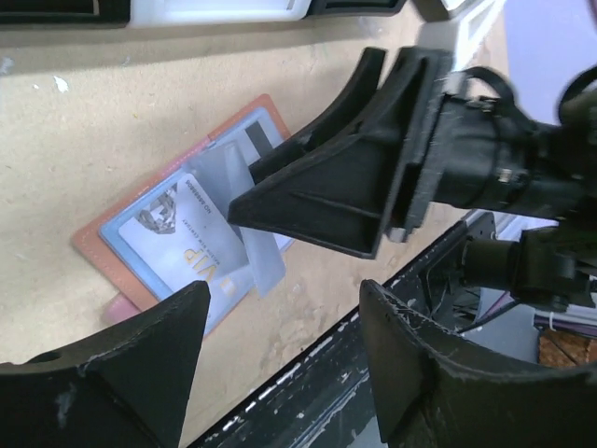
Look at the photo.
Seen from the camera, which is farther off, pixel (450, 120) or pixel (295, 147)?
pixel (295, 147)
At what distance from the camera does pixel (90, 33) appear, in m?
0.19
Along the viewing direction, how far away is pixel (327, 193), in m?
0.18
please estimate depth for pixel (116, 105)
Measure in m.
0.20
